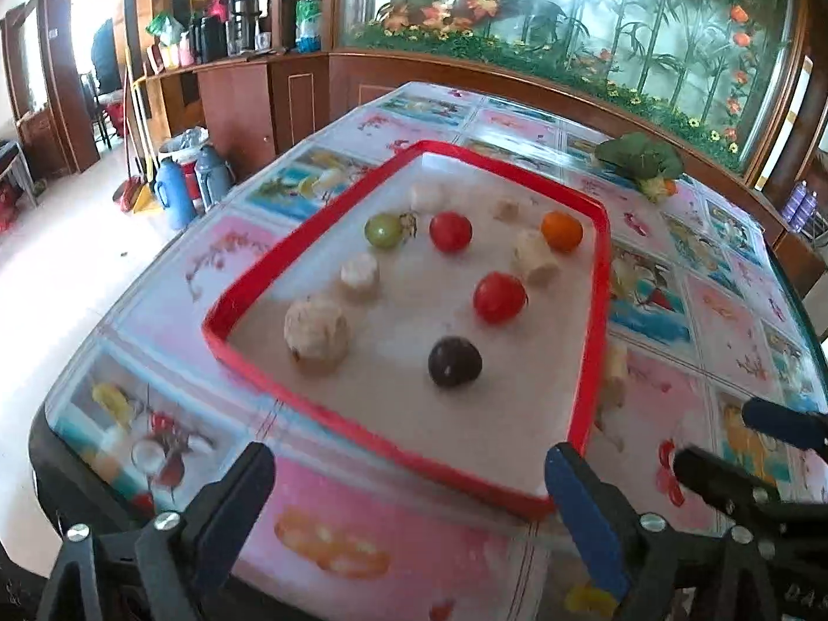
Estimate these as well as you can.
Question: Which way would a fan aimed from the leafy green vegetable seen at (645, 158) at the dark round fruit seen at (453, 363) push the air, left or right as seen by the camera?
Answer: Left.

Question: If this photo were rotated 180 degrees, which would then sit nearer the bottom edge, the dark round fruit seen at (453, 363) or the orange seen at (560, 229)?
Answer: The orange.

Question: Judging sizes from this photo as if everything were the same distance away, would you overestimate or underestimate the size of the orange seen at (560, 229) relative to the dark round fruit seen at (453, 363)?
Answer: Underestimate.

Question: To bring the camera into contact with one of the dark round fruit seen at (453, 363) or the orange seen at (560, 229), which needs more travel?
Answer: The orange.

